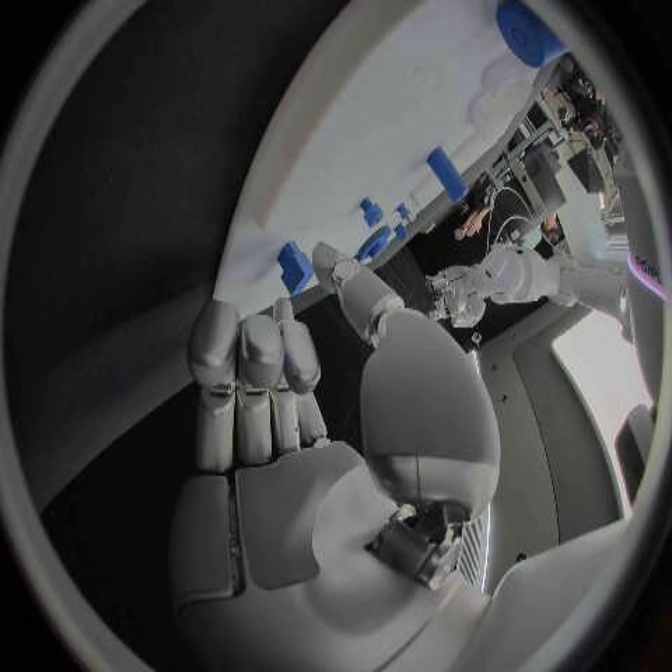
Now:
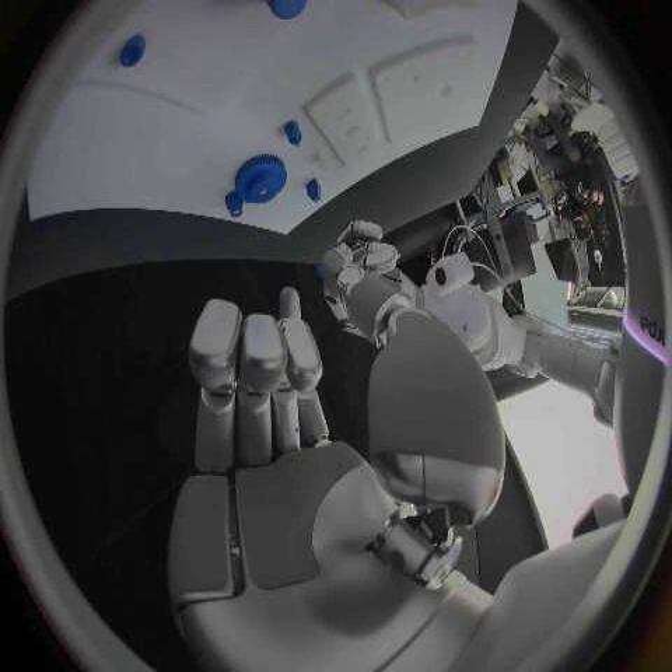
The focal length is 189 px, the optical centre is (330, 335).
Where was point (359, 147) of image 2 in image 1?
[431, 194]
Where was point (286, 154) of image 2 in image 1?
[390, 220]
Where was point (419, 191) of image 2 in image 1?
hidden
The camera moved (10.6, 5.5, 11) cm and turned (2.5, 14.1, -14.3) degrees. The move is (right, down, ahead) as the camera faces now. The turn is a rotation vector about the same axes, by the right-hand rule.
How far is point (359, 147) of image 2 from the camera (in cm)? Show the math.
In image 1: (431, 194)
Lens distortion: too large to triangulate
Estimated depth ≈ 19.7 cm
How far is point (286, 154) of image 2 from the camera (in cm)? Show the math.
In image 1: (390, 220)
Lens distortion: too large to triangulate
Estimated depth ≈ 17.4 cm
